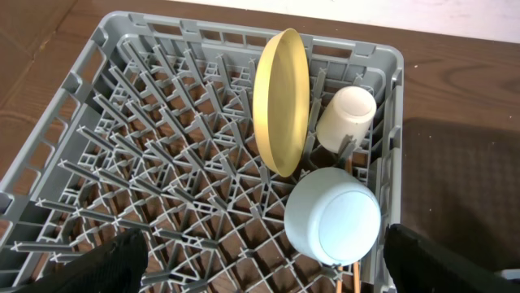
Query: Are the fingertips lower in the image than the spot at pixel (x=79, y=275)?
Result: No.
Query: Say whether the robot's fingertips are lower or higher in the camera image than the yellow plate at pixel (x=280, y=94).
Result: In the camera image, the robot's fingertips appear lower than the yellow plate at pixel (x=280, y=94).
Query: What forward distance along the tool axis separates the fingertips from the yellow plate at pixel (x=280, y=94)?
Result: Still 29.6 cm.
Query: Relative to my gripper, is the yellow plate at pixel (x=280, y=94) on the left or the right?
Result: The yellow plate at pixel (x=280, y=94)? right.
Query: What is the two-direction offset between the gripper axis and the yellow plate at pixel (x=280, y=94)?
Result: Go 2.6 cm to the right and 2.6 cm down.
